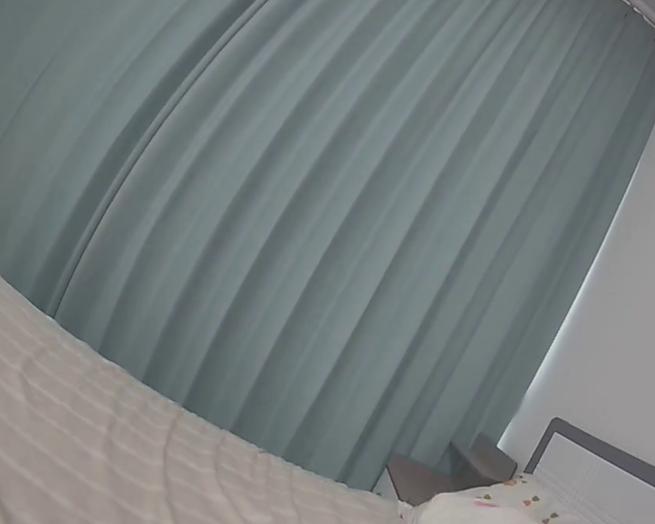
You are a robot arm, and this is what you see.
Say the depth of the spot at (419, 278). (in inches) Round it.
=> Around 55 inches.
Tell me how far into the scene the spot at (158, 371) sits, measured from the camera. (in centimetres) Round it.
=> Around 138 centimetres.
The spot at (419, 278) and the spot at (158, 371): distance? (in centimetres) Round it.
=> Around 95 centimetres.
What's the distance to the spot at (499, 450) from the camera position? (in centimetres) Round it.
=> Around 124 centimetres.
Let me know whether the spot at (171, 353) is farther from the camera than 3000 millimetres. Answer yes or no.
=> No.
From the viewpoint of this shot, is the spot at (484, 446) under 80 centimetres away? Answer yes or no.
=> No.
